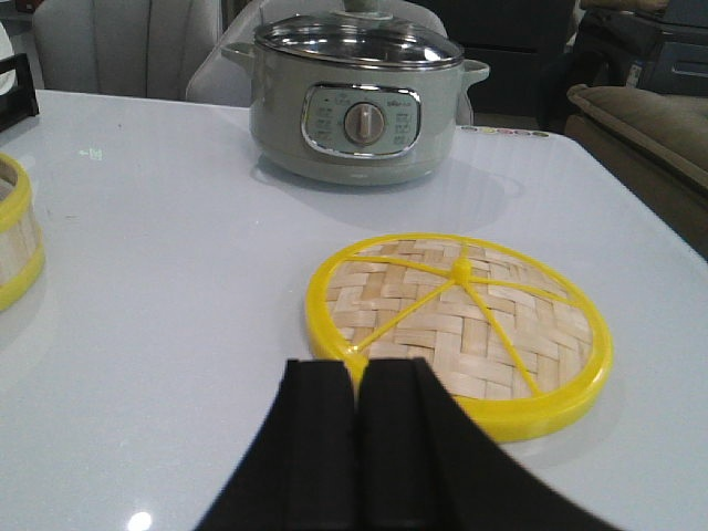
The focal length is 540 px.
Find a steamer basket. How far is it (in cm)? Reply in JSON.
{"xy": [20, 235], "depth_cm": 39.4}
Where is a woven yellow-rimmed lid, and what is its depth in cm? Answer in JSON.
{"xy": [510, 336], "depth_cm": 35.7}
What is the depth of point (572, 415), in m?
0.33
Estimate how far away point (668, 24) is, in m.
1.71
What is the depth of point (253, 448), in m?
0.09
